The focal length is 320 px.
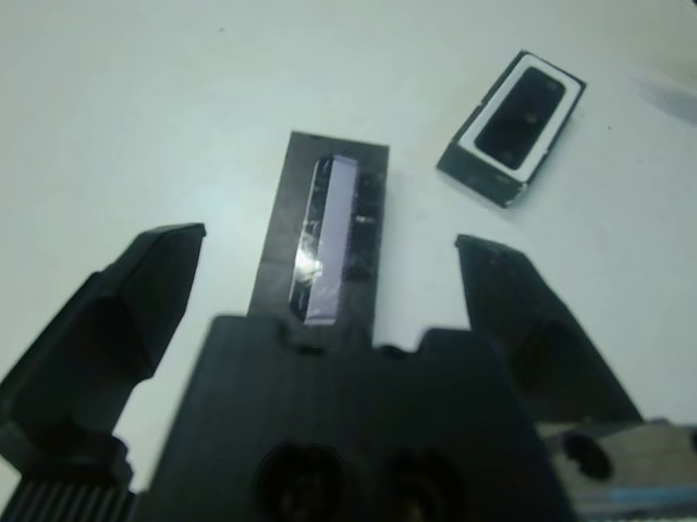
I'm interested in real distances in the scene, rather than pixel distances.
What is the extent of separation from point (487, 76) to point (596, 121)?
8.2 centimetres

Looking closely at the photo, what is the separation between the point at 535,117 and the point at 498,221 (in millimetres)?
68

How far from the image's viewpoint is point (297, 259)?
0.467 feet

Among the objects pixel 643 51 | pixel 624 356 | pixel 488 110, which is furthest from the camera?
pixel 643 51

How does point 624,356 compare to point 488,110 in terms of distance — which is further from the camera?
point 488,110

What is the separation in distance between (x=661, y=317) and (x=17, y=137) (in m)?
0.386

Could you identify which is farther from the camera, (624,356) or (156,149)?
(156,149)

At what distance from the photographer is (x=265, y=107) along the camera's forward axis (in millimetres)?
211

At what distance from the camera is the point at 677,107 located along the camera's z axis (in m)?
0.238

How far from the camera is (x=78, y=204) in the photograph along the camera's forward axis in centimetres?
17.6

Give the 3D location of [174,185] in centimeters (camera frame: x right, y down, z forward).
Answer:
(-8.9, -4.5, 18.5)

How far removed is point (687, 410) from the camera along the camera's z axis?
152 mm

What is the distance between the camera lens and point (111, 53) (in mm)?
221

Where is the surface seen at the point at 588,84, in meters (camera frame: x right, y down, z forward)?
(0.196, -0.136, 0.239)

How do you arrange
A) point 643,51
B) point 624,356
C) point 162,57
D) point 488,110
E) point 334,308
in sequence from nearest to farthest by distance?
point 334,308 → point 624,356 → point 488,110 → point 162,57 → point 643,51

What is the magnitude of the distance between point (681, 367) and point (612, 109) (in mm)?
182

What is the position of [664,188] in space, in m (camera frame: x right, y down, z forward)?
(0.220, -0.049, 0.205)

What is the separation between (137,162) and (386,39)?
0.198 m

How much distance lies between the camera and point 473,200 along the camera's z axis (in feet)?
0.633

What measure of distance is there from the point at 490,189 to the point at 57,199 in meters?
0.245

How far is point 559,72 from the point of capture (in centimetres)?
20.7

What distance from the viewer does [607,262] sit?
182 millimetres

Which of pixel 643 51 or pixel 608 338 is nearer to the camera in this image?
pixel 608 338
